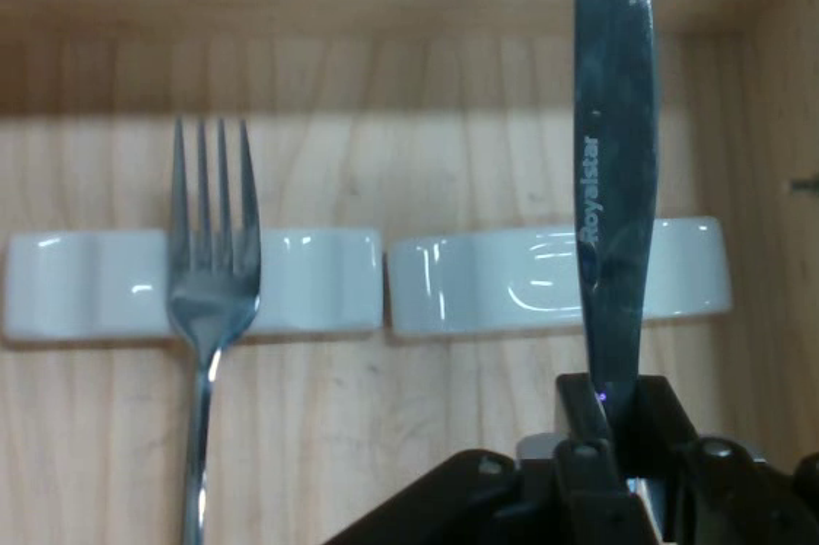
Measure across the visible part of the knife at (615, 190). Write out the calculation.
Actual size ≈ 1.6 cm
Edges: (574, 190), (656, 190)
Size in pixels = 656 − 574 = 82 px
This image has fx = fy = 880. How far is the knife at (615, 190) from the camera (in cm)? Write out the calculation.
Depth = focal length × actual size ÷ size in pixels = 880 × 1.6 ÷ 82 = 17.2 cm
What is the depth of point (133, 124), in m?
0.29
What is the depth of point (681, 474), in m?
0.14
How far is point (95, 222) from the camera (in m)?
0.29
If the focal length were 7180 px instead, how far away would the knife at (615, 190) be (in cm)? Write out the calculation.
Depth = focal length × actual size ÷ size in pixels = 7180 × 1.6 ÷ 82 = 140.1 cm
